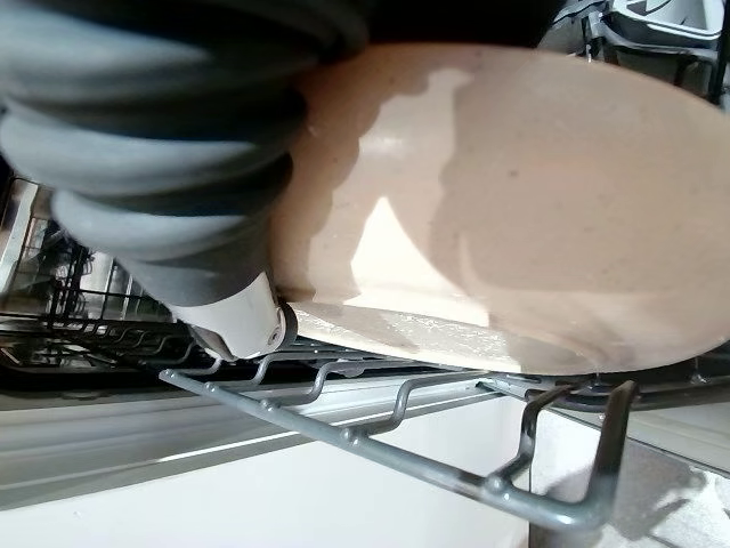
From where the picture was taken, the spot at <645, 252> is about 7.5 cm away.
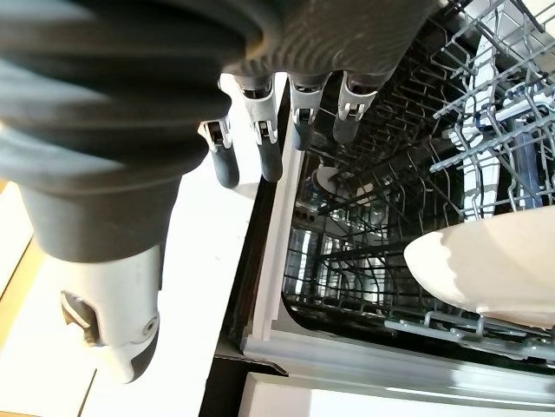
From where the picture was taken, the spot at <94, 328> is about 6.6 cm away.
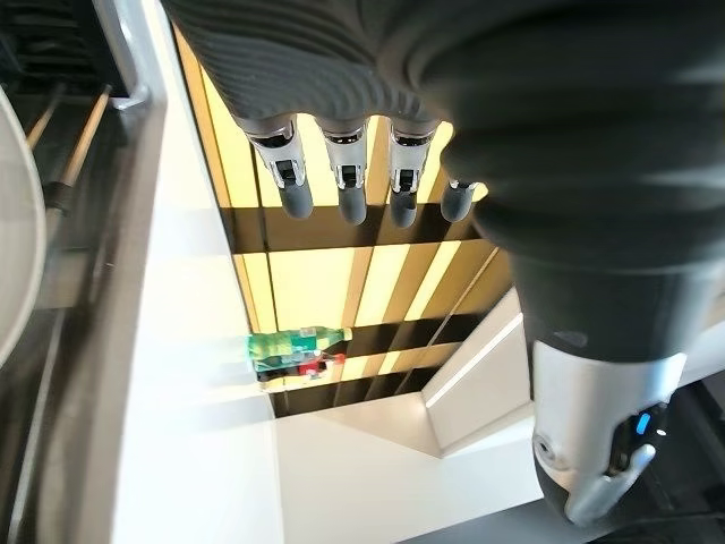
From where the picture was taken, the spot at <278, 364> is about 77.9 cm away.
